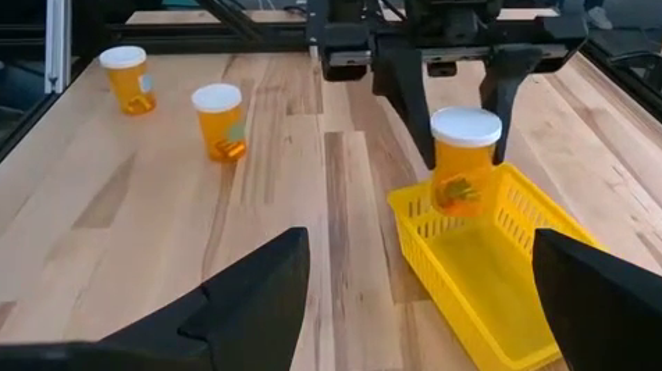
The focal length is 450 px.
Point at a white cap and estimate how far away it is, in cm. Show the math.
Pixel: (465, 125)
Endpoints: (431, 127), (501, 127)
Apparent size = 501 - 431 = 70 px
Actual size: about 4.3 cm
Distance from the camera = focal length * actual size / apparent size = 450 * 4.3 / 70 = 27.6 cm
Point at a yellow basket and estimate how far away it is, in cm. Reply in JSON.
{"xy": [467, 254], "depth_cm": 36.7}
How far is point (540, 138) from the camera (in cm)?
51.2
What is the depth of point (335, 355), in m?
0.294
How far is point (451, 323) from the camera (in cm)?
30.5
